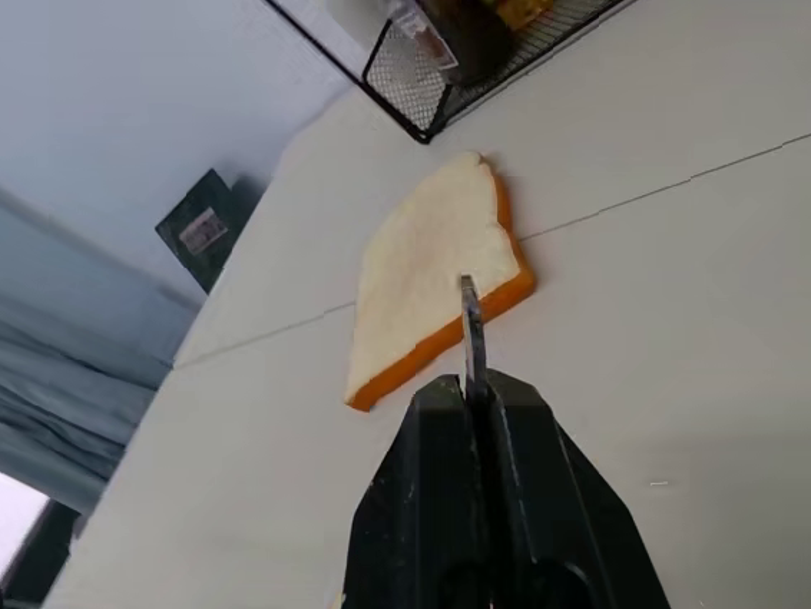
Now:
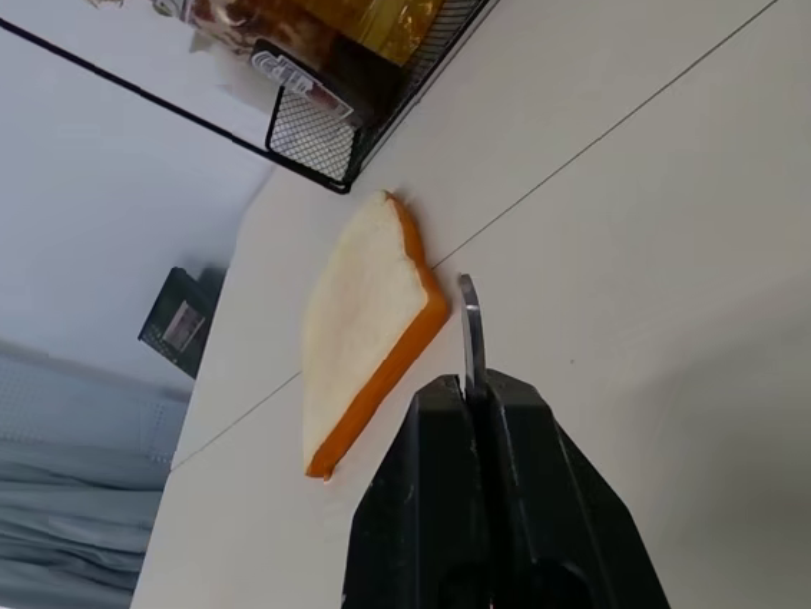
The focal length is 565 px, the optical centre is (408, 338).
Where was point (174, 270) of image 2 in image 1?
[210, 172]
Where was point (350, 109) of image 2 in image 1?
[455, 62]
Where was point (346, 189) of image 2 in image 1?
[426, 140]
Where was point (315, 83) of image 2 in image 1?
[429, 27]
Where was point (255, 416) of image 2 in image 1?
[284, 335]
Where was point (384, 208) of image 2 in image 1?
[477, 170]
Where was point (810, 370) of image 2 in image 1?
out of view
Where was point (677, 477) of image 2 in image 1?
[753, 482]
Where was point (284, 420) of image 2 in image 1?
[319, 346]
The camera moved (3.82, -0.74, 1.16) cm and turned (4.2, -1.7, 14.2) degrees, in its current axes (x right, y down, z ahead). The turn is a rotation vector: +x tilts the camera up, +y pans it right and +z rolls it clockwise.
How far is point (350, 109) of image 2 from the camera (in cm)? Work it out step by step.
In image 1: (455, 62)
Lens distortion: small
Corrected for the turn = (455, 62) rotated by (-4.2, 1.7, -14.2) degrees = (408, 106)
Disparity in x = 408 − 350 = 58 px
Pixels from centre = 408 − 408 = 0 px
Depth = (focal length × move right − pixels from centre × move ahead) ÷ disparity = (565 × 3.82 − 0 × 1.16) ÷ 58 = (2158.3 − 0) ÷ 58 = 2158.3 ÷ 58 = 37.2 cm
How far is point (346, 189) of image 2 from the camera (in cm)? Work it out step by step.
In image 1: (426, 140)
Lens distortion: small
Corrected for the turn = (426, 140) rotated by (-4.2, 1.7, -14.2) degrees = (399, 185)
Disparity in x = 399 − 346 = 53 px
Pixels from centre = 399 − 408 = -9 px
Depth = (focal length × move right − pixels from centre × move ahead) ÷ disparity = (565 × 3.82 − (-9) × 1.16) ÷ 53 = (2158.3 − (-10.44)) ÷ 53 = 2168.74 ÷ 53 = 40.9 cm
